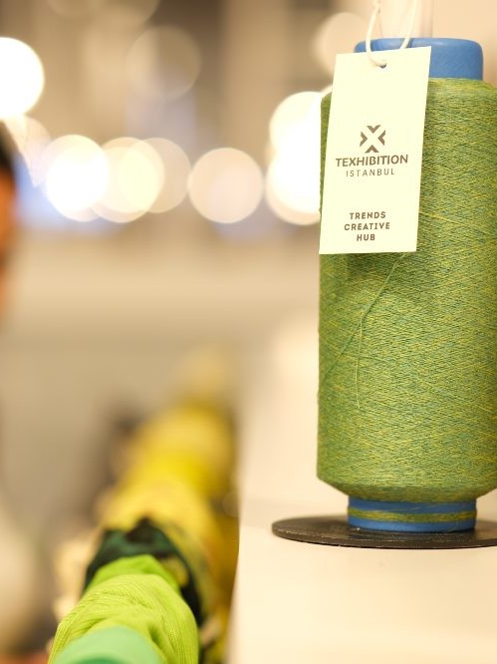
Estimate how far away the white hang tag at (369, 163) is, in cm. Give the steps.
Edges: (383, 50), (369, 254)
Physical size ≈ 11.5 cm
Size in pixels = √((383 - 369)² + (254 - 50)²) = 204 px
Focal length ≈ 1150 px
Depth = focal length · physical size / size in pixels = 1150 · 11.5 / 204 = 64.8 cm
